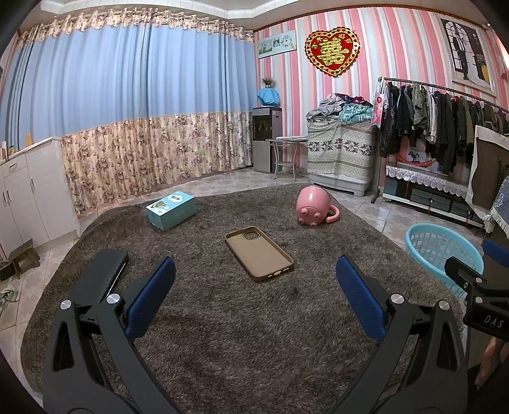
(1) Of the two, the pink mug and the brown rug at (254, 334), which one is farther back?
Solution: the pink mug
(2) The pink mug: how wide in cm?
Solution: 8.4 cm
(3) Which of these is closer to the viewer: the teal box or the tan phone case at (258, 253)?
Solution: the tan phone case
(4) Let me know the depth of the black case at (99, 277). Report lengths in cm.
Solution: 24.4 cm
